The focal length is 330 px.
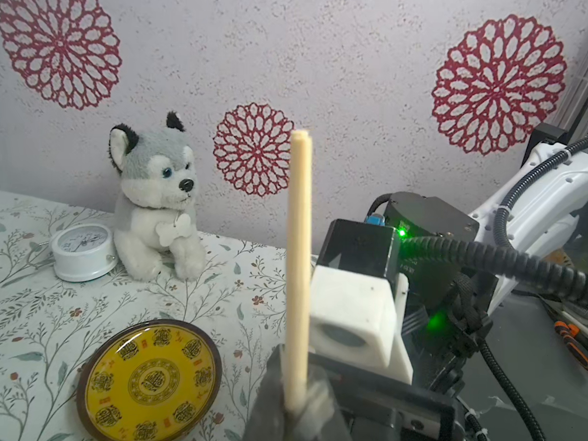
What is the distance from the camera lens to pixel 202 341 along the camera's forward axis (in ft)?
1.522

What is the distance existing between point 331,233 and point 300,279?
7.2 centimetres

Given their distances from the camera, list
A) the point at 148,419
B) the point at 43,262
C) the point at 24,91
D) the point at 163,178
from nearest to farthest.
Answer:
1. the point at 148,419
2. the point at 163,178
3. the point at 43,262
4. the point at 24,91

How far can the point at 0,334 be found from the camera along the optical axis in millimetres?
438

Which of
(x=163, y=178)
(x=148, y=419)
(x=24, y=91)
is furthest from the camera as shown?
(x=24, y=91)

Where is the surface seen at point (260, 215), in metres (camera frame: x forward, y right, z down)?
(0.700, -0.071, -0.012)

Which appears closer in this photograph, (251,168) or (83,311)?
(83,311)

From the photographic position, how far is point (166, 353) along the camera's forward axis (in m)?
0.454

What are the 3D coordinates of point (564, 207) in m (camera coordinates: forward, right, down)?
(0.303, 0.250, -0.012)

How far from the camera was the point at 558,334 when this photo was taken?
61.0 centimetres

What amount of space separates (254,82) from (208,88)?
8.7 cm

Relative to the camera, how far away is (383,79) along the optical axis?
55.0cm

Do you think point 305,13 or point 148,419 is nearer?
point 148,419

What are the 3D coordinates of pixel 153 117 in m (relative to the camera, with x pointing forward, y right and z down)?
(0.628, -0.264, -0.184)

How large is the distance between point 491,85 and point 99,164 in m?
0.749

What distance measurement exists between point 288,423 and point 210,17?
59.9cm

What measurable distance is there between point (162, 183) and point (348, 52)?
1.156 feet

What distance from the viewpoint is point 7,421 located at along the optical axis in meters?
0.360

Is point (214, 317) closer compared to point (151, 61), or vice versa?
point (214, 317)

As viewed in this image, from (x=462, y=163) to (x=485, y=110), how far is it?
94 mm

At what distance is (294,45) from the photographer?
0.541m

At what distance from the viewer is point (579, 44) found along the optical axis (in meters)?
0.495

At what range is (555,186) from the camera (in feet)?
0.999
